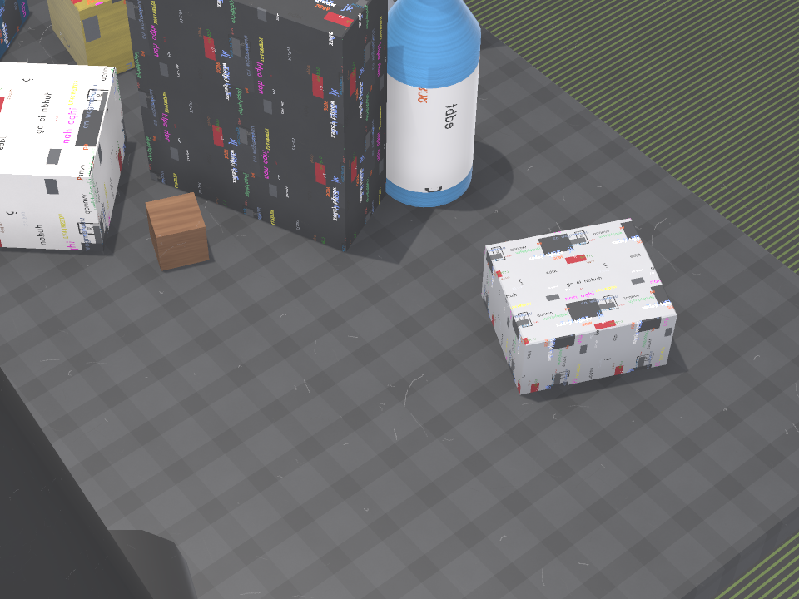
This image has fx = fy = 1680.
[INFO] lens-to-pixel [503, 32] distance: 95.7 in.
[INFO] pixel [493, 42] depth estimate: 50.4 in.
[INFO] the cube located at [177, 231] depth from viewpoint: 43.5 in.
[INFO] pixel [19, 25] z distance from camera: 50.4 in.
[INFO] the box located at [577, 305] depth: 41.2 in.
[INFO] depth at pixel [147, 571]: 30.9 in.
